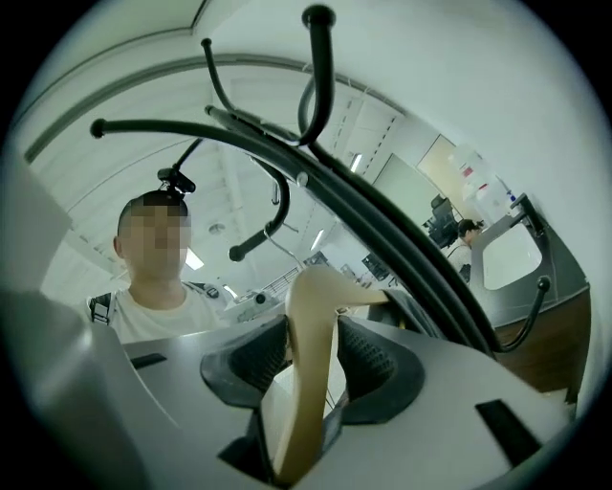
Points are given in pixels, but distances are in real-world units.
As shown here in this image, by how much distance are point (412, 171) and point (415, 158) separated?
0.330m

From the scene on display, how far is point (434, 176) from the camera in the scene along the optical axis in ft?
7.966

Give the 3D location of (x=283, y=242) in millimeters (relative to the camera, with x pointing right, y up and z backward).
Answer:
(-662, 48, -3968)

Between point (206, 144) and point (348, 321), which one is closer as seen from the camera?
point (348, 321)

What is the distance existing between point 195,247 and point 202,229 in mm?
398

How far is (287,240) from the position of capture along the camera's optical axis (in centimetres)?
405.3

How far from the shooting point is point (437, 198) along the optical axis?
205.3cm

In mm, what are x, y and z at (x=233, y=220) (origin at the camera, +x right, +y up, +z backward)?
(-1198, 387, -2190)

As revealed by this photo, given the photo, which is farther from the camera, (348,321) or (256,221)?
(256,221)

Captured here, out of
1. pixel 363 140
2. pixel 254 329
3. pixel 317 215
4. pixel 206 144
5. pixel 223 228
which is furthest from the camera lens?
pixel 317 215

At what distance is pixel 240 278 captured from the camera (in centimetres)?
398.4

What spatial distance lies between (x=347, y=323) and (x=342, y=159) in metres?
3.040

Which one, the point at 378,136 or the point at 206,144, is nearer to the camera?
the point at 206,144

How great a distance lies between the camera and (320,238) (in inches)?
190.90

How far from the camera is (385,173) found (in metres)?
3.434

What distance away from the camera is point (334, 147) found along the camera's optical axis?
2.334 metres

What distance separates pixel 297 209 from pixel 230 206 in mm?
1537

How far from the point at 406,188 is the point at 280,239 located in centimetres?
355.2

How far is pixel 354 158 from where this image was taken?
2.394 meters

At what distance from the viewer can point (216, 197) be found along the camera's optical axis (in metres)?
1.659

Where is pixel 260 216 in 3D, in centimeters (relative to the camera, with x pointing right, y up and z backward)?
(-87.6, 51.7, -260.8)

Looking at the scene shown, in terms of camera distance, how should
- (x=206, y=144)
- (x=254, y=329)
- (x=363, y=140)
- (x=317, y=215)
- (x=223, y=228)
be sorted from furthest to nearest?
(x=317, y=215), (x=363, y=140), (x=223, y=228), (x=206, y=144), (x=254, y=329)

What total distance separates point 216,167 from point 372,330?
1894 mm
